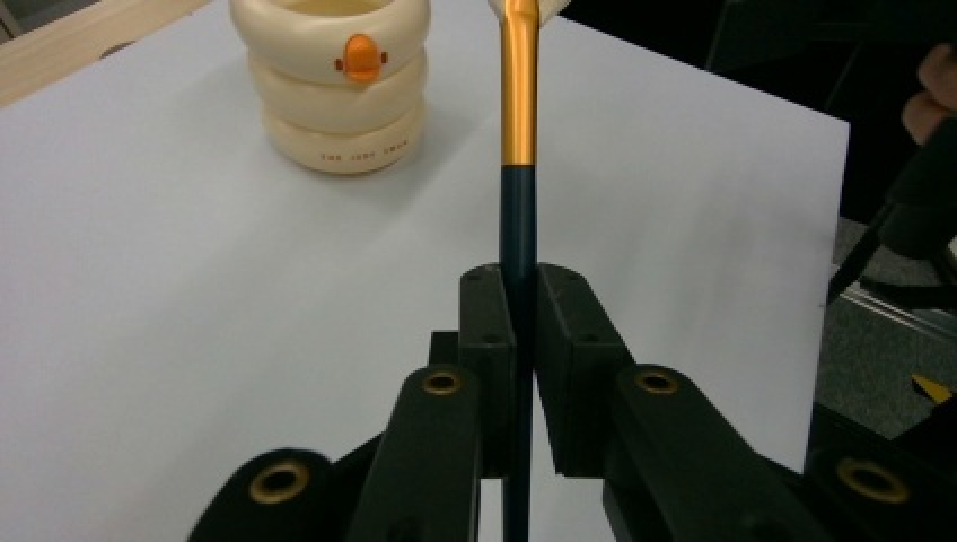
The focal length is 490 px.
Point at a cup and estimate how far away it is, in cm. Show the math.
Pixel: (339, 86)
Edge pixels: (256, 88), (423, 88)
Size in pixels = 423 - 256 = 167 px
Real size: about 9.1 cm
Depth = focal length * real size / size in pixels = 490 * 9.1 / 167 = 26.7 cm
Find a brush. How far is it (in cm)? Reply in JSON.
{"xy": [517, 136], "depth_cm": 9.2}
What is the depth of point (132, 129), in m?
0.307
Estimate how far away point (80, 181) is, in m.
0.280
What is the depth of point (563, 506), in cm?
21.8
